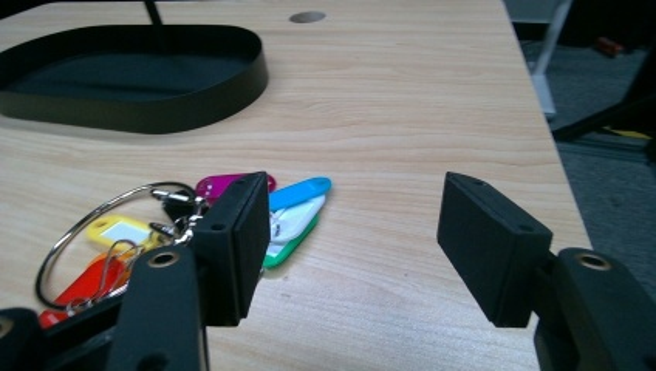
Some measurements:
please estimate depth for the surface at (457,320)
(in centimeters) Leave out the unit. 14.3
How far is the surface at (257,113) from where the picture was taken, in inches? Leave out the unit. 11.0
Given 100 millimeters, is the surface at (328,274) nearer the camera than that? no
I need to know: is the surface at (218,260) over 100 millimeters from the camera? no
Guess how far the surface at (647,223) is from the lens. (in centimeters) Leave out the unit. 94.9
